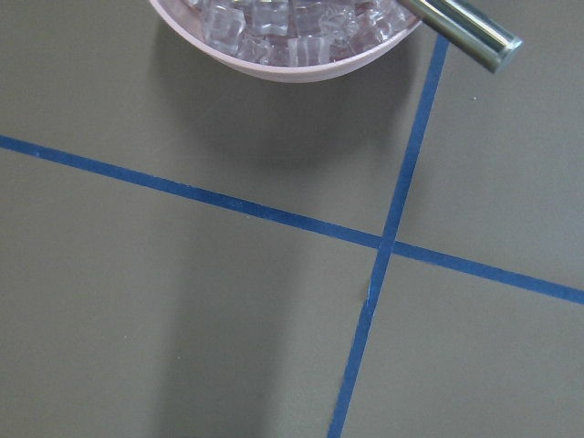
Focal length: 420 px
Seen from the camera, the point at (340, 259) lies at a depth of 32.5 centimeters.
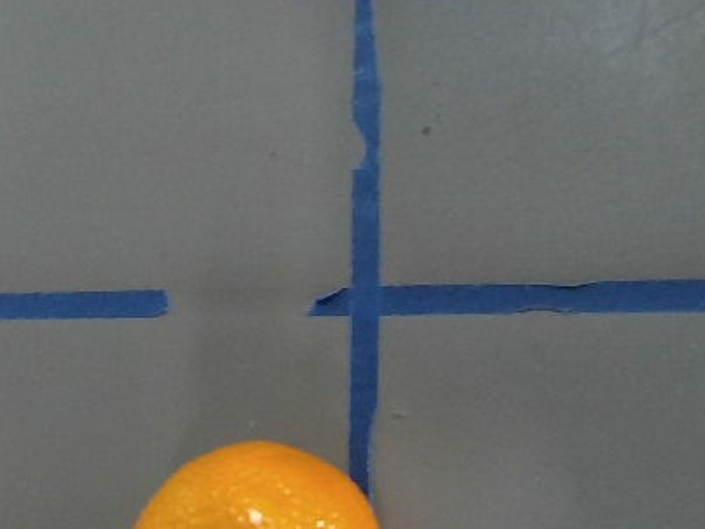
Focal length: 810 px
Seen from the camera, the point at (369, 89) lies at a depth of 28.2 centimeters.
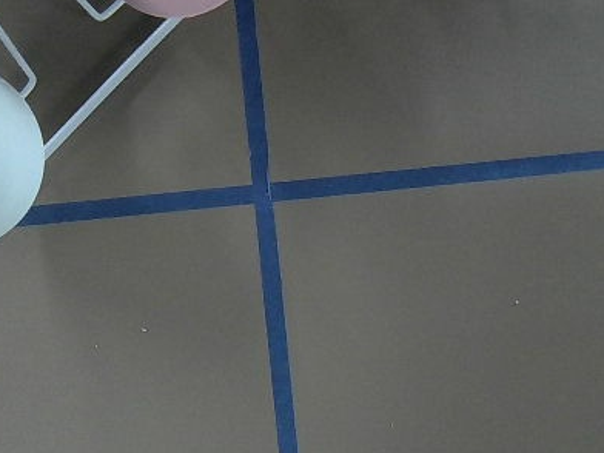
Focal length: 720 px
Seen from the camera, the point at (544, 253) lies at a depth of 38.1 centimeters.
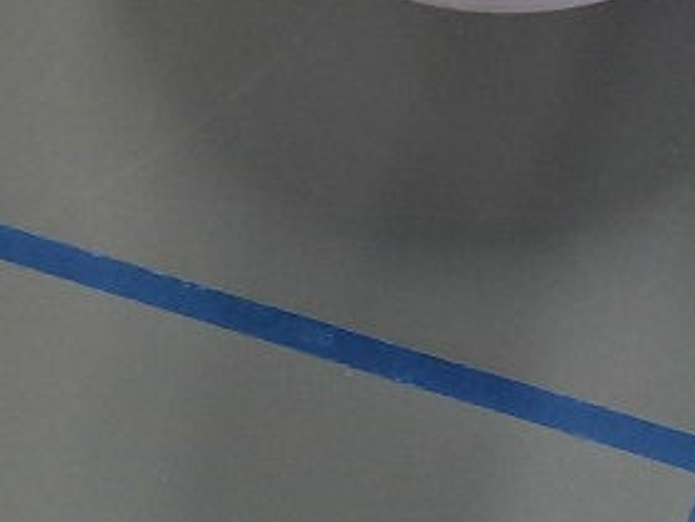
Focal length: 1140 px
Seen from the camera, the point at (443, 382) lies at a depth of 32.3 centimeters.
